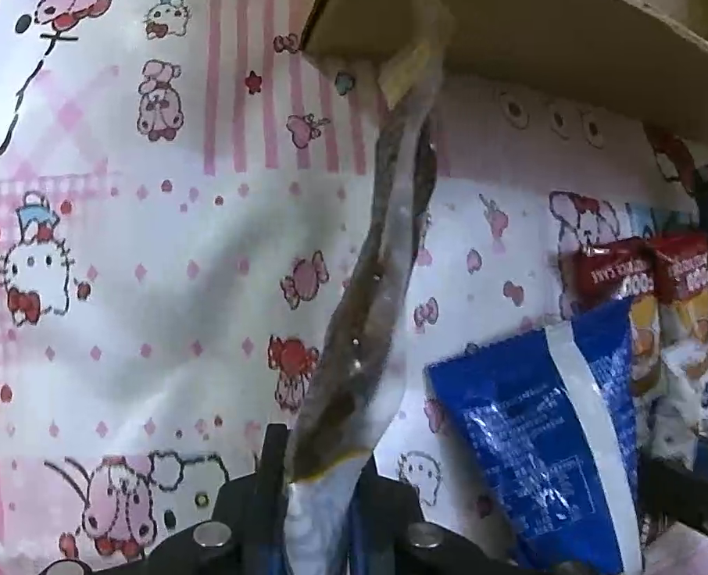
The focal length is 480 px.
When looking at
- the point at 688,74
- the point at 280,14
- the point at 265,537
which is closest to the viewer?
the point at 265,537

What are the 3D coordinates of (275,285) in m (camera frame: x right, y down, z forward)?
(-0.023, -0.001, 0.138)

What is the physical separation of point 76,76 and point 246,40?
0.058 meters

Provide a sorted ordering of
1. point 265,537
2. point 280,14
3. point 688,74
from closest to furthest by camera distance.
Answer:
point 265,537, point 688,74, point 280,14

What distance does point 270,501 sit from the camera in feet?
0.266

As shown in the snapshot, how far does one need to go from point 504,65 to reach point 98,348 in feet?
0.519

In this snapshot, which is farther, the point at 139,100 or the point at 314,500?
the point at 139,100

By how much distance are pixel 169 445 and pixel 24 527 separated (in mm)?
57

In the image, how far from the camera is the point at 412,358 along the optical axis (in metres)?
0.148

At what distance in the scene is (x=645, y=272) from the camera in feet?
0.538

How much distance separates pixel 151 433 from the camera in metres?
0.124

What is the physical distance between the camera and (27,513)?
10.9 centimetres

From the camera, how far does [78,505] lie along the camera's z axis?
0.114 metres

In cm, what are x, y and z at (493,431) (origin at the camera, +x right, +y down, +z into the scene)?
(4.2, 4.2, 13.5)

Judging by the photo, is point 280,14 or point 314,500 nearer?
point 314,500

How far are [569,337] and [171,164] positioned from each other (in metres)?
0.133

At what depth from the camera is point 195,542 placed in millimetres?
70

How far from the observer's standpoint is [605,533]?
0.383 feet

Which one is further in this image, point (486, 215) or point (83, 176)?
point (486, 215)

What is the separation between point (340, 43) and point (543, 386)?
0.124 m

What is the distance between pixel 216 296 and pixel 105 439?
5.4 centimetres

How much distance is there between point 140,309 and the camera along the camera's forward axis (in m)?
0.127

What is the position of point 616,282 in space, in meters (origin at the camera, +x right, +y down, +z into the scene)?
(0.099, -0.003, 0.161)
